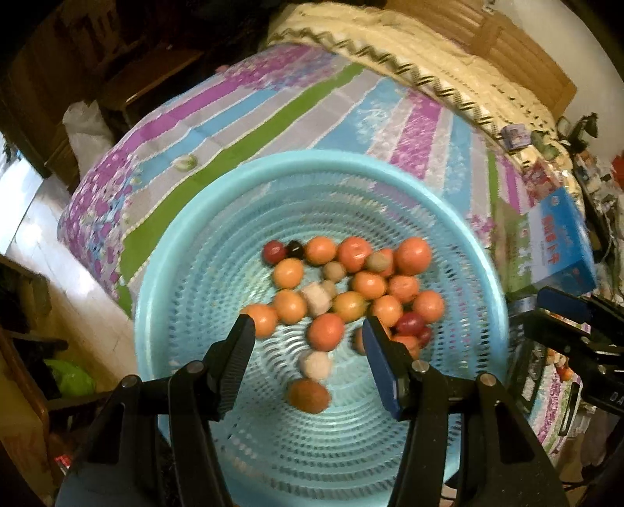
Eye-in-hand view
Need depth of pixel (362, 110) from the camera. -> About 433mm.
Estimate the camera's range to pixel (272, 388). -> About 230mm.
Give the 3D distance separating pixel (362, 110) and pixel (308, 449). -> About 581mm.
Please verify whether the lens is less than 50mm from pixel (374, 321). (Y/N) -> N.
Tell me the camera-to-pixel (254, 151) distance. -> About 341mm.
